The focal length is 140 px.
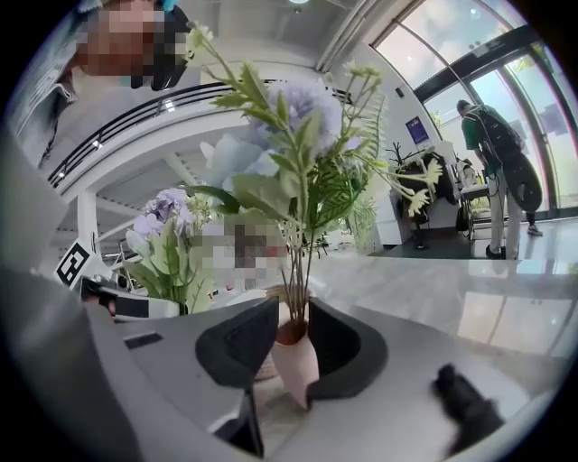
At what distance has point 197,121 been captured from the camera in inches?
49.18

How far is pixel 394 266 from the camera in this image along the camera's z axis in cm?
35.3

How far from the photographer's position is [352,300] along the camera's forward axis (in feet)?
0.944

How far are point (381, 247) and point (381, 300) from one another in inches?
121.40

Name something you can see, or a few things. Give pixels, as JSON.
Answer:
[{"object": "small pink vase", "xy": [293, 365]}]

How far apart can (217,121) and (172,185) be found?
2.077 meters

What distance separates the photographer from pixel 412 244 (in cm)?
197.7

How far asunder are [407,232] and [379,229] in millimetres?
577

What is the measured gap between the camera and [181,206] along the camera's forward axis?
16.4 centimetres

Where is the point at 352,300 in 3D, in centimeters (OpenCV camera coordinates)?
(14.0, 16.3, 28.4)

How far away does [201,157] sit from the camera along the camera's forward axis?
206.8 centimetres

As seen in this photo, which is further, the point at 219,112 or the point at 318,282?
the point at 219,112

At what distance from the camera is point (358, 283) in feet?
1.133

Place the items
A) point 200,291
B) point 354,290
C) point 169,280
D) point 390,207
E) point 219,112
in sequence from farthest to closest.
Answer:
point 390,207
point 219,112
point 354,290
point 200,291
point 169,280

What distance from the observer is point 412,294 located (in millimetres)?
215

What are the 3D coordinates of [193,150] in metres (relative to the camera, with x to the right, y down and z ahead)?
(-1.656, -1.363, 1.799)

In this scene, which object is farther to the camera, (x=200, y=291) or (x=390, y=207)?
(x=390, y=207)

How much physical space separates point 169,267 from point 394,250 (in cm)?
288.4
